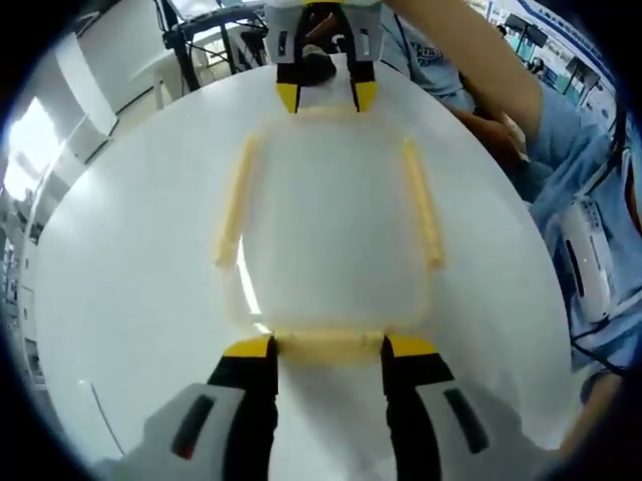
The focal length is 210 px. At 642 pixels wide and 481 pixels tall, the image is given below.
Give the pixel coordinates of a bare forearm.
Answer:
(461,55)

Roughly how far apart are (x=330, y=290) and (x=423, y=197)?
0.108 metres

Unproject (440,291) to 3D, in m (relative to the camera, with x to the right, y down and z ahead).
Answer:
(0.082, 0.037, 0.133)

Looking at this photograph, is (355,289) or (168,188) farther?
(168,188)

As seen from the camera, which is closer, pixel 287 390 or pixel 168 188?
pixel 287 390

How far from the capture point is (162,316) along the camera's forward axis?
0.126 metres

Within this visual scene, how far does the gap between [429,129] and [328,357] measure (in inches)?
9.80

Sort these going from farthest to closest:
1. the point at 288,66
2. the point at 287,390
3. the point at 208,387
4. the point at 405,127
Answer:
the point at 405,127
the point at 288,66
the point at 287,390
the point at 208,387

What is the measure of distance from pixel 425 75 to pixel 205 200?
0.661 m

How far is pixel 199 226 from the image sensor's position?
156 millimetres

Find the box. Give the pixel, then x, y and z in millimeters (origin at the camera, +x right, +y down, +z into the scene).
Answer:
[331,230], at (4, -6, 152)

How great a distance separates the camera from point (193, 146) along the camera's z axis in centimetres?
19.8

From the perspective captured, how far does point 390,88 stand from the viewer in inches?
9.45

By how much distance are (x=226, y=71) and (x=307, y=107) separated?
2.473 metres

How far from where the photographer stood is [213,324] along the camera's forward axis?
0.126m

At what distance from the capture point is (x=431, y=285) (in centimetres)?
13.5

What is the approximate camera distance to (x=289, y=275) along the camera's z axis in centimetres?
14.0

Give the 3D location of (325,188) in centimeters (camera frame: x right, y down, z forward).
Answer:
(-0.1, -4.1, 16.6)

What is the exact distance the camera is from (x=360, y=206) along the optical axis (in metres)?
0.159

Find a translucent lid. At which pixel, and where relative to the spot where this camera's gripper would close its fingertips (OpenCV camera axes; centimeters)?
(331, 200), offset (0.6, -8.0, 3.7)

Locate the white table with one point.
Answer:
(120, 301)
